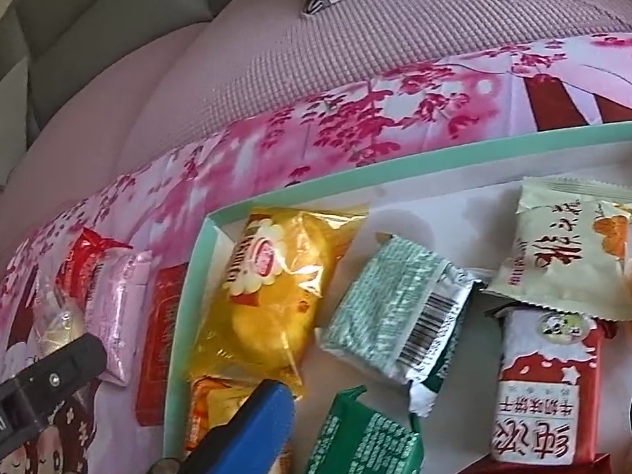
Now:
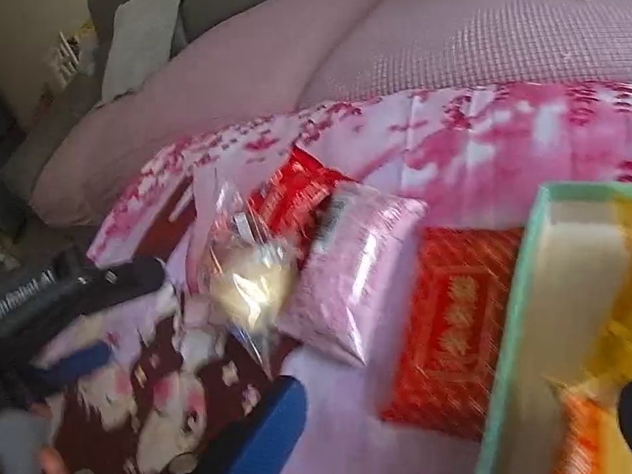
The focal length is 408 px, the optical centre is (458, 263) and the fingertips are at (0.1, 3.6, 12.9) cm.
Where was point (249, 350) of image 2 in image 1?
[74, 395]
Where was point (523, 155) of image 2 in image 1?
[224, 189]
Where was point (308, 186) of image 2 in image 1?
[88, 258]
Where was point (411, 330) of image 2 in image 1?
[145, 353]
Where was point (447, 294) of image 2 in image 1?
[164, 320]
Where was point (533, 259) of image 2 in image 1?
[199, 278]
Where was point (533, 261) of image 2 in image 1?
[198, 280]
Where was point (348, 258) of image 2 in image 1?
[104, 308]
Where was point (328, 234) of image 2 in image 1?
[92, 293]
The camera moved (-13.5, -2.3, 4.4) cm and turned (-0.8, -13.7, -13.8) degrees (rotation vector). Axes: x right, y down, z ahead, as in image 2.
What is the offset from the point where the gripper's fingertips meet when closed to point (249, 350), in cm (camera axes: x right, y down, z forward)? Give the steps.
Same point in image 1: (74, 395)
Lens distortion: too large to triangulate
Depth by eye: about 21.9 cm
Right of the camera: about -12.7 cm
Down from the camera: about 5.2 cm
From the fingertips = (right, down, depth) - fingertips = (-12.7, 5.2, 21.9) - (0.1, 3.6, 12.9) = (-12.8, 1.6, 9.0) cm
Would the fingertips close on that exact spot? no
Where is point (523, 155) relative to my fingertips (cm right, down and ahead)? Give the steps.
Same point in image 1: (224, 189)
Lens distortion: too large to triangulate
Depth by eye: about 26.2 cm
Right of the camera: about 4.3 cm
Down from the camera: about -7.2 cm
From the fingertips = (right, down, depth) - fingertips = (4.3, -7.2, 26.2) - (0.1, 3.6, 12.9) = (4.2, -10.8, 13.3) cm
Would the fingertips close on that exact spot? no
